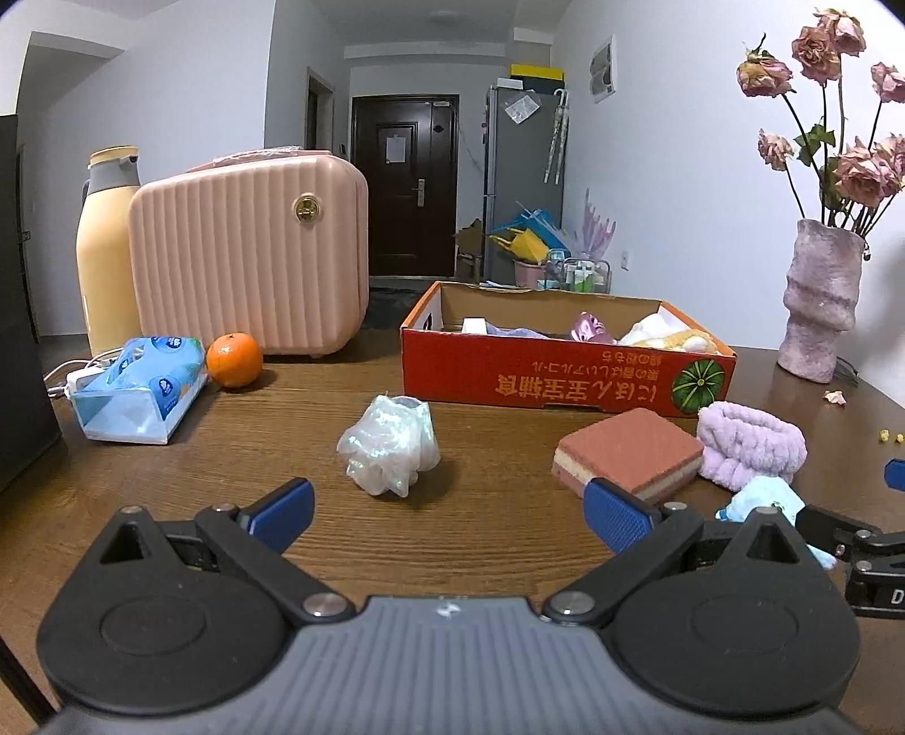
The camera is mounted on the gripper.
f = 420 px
Judging sizes from this photo as if everything were the same distance away, would you underestimate or overestimate the size of the cream bottle near (108,249) relative to the tissue pack near (142,388)?
underestimate
Someone sees this photo reflected in a mirror. Which half, left or right, should they look at to find the part of the pink ribbed case near (249,255)?
right
If the tissue pack near (142,388) and the lilac fluffy headband near (750,444) are sorted by x with reverse=True, which ends up last, the lilac fluffy headband near (750,444) or the tissue pack near (142,388)?
the tissue pack
If the image were mirrored left to right before planning, on which side, right or left, would the red-topped sponge near (629,453) appear?
left
